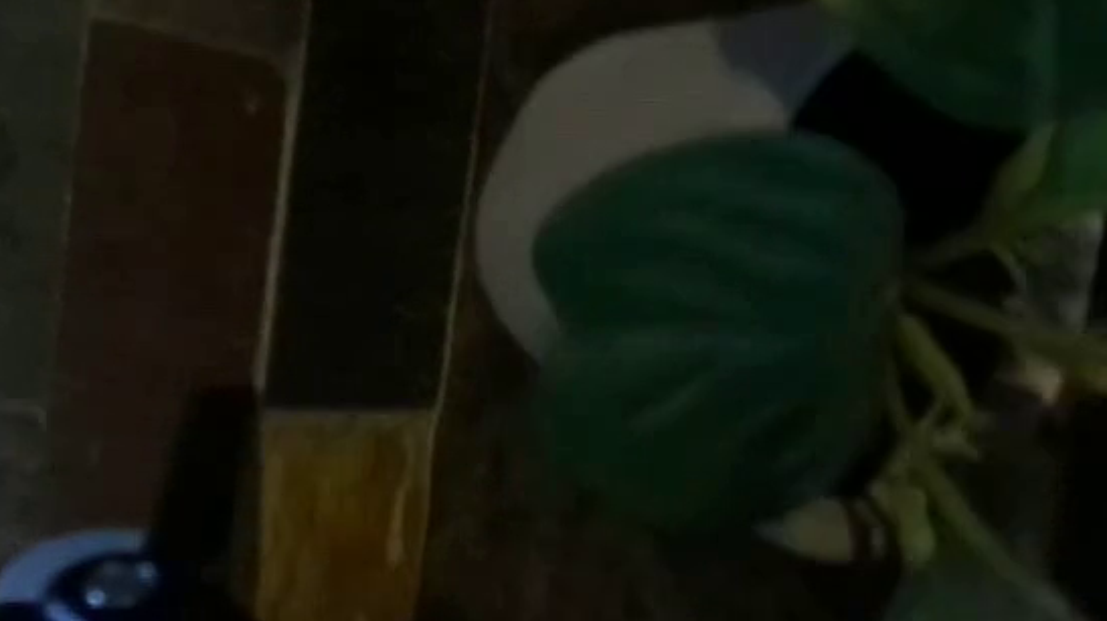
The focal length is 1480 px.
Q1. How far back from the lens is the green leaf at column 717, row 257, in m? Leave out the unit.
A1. 0.171

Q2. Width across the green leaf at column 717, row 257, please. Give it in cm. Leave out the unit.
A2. 3.9

